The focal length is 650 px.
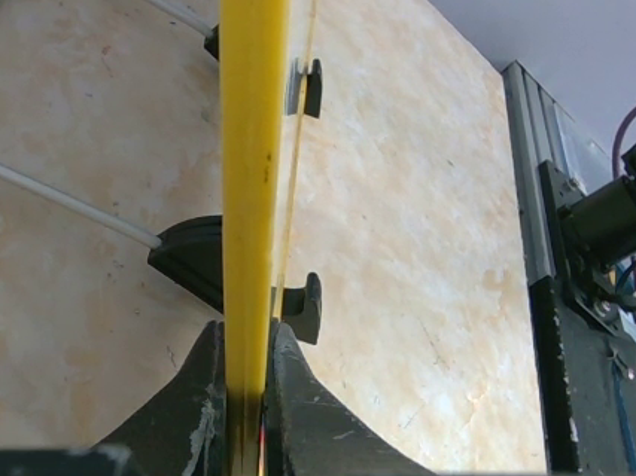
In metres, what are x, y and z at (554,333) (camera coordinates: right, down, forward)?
(0.164, 0.068, 0.471)

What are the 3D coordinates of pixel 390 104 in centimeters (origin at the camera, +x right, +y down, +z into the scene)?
(5.3, -10.0, 49.4)

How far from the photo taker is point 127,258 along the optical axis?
237 millimetres

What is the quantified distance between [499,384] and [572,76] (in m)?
0.575

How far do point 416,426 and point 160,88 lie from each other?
0.665ft

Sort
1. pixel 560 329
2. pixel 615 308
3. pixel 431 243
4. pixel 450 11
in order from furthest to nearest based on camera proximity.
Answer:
pixel 450 11 > pixel 615 308 > pixel 560 329 > pixel 431 243

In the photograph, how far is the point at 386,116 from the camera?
0.477m

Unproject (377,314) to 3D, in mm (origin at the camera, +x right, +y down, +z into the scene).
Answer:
(29, 39, 334)

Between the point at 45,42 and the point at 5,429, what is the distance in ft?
0.557

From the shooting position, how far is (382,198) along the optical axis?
1.324ft

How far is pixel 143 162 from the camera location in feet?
0.889

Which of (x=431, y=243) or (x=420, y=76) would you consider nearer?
(x=431, y=243)

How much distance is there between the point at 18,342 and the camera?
0.189 metres

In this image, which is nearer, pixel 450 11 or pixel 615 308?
pixel 615 308

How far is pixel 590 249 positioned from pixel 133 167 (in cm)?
42.4

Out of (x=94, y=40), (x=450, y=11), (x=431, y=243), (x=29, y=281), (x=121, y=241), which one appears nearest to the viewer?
(x=29, y=281)

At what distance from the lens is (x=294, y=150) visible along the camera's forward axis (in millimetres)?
356

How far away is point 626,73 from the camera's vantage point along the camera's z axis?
83.0 centimetres

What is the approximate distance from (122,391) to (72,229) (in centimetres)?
6.3

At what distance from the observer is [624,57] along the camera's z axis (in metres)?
0.818

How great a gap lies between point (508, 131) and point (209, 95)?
411 millimetres

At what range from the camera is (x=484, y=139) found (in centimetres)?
60.2

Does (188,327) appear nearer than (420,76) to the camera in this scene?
Yes
